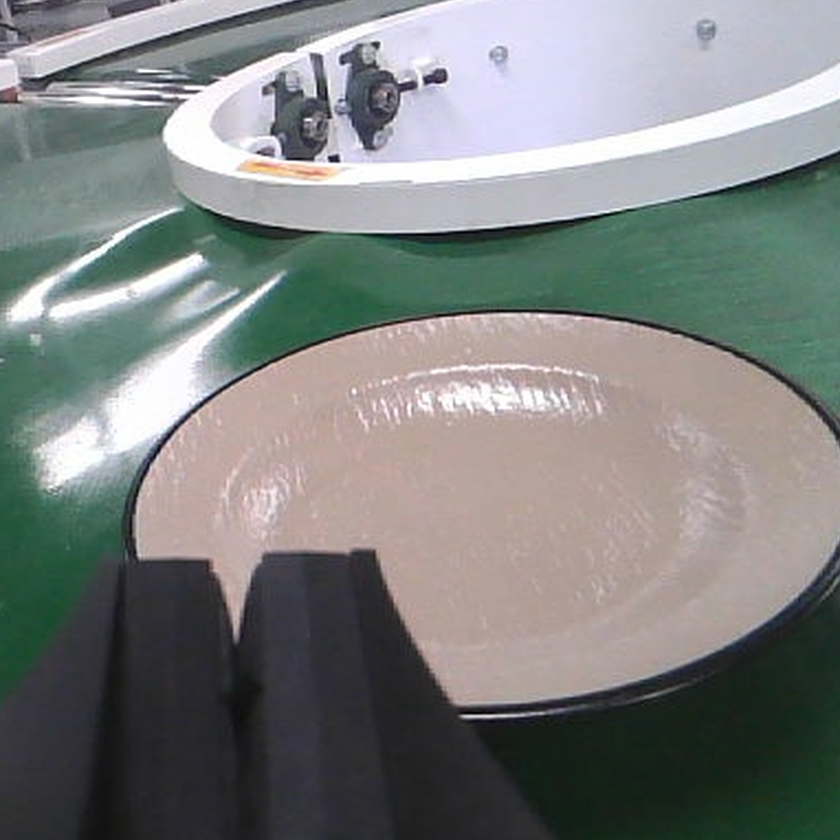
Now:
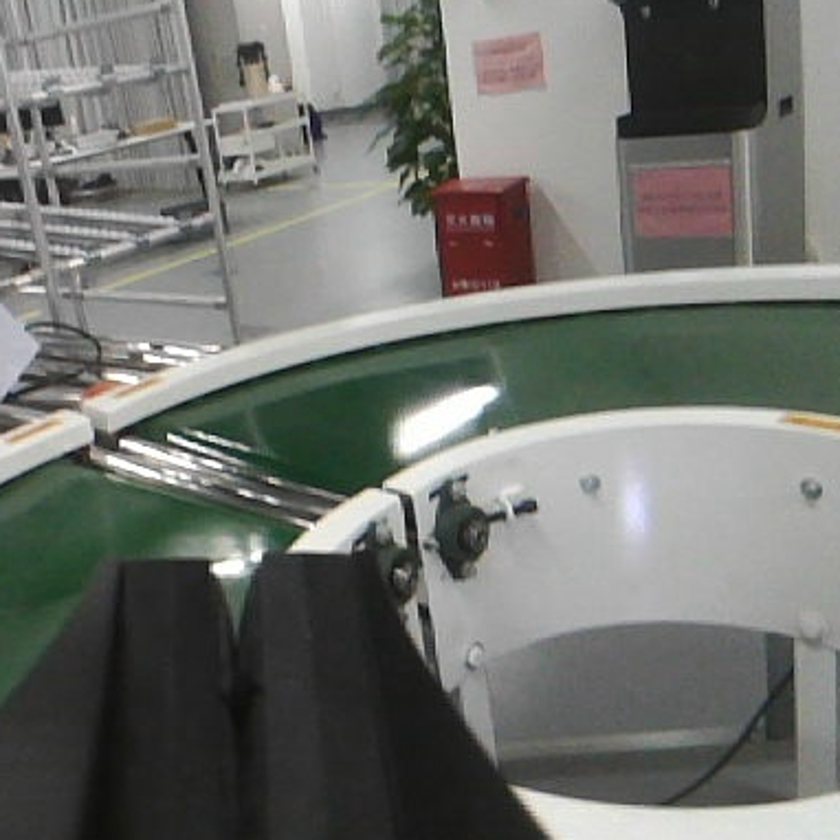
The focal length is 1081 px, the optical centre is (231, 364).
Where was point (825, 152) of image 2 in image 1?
out of view
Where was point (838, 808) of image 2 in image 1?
[676, 123]
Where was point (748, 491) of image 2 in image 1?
[648, 43]
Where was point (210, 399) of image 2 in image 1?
[137, 50]
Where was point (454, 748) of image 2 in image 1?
on the gripper
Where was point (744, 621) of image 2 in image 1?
hidden
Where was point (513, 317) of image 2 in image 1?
out of view
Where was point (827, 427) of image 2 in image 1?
out of view
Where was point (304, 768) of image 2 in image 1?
on the gripper
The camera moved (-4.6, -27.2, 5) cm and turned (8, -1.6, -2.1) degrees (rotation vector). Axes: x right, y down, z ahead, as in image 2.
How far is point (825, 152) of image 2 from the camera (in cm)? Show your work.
In image 1: out of view, so can't triangulate
Estimated depth ≈ 312.2 cm
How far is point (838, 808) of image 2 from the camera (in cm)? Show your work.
In image 1: (676, 123)
Lens distortion: small
Corrected for the turn = (676, 123) rotated by (-8, 1.6, 2.1) degrees = (708, 292)
Shift in y = 292 − 808 = -516 px
Pixels from centre = 292 − 364 = -72 px
Depth = (focal length × move down − pixels from centre × move ahead) / shift = (1081 × (-27.2) − (-72) × 5) / (-516) = (-29403.2 − (-360)) / (-516) = -29043.2 / (-516) = 56.3 cm
